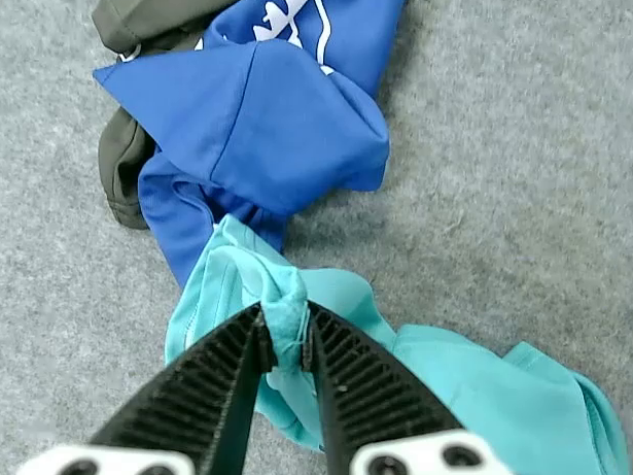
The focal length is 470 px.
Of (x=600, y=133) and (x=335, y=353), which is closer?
(x=335, y=353)

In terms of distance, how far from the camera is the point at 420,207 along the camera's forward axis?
30.8 centimetres

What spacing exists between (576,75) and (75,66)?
13.43 inches

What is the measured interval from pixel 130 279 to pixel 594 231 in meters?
0.300

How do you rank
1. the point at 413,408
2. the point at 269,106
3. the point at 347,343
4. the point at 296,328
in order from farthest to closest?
the point at 269,106, the point at 296,328, the point at 347,343, the point at 413,408

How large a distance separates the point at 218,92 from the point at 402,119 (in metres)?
0.128

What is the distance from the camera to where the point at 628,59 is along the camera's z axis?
32.8 cm

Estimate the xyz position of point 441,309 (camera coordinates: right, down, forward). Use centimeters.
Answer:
(7.9, 4.6, 30.0)

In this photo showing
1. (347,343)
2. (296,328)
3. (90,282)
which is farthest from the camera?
(90,282)

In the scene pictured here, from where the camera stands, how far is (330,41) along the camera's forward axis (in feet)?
0.930

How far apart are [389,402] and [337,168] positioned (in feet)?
0.578

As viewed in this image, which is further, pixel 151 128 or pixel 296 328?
pixel 151 128

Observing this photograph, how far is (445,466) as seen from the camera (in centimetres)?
7.4

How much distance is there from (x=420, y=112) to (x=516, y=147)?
0.068 metres

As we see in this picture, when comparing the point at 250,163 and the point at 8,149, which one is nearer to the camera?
the point at 250,163

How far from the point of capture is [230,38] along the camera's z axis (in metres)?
0.279

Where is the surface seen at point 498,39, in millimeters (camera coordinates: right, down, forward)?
(126, -137, 327)

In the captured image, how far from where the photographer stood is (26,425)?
280 mm

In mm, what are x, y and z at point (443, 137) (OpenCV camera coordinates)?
(85, -67, 315)

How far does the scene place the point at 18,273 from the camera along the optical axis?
292mm

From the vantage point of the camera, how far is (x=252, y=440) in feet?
0.931

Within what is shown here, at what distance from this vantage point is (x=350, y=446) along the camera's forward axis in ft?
0.267

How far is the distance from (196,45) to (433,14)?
0.543ft
